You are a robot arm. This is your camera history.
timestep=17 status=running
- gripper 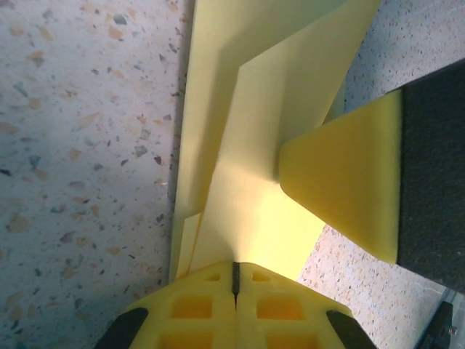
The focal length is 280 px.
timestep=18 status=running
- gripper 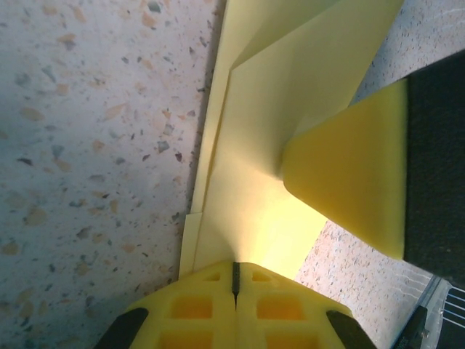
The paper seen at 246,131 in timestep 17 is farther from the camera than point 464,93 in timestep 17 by 0.038 m.
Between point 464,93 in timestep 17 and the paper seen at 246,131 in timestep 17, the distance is 0.052 m.
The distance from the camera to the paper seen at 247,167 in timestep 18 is 0.090 m.
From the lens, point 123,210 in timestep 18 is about 0.068 m away.
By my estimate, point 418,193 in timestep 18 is 0.053 m from the camera.
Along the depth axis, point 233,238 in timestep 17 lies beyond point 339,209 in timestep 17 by 0.026 m.
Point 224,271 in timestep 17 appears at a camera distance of 0.083 m.
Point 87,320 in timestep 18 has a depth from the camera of 0.066 m.
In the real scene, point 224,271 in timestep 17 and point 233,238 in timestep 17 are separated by 0.012 m, point to point.
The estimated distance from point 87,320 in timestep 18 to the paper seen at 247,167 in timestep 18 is 0.059 m.
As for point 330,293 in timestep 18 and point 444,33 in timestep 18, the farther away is point 444,33 in timestep 18.
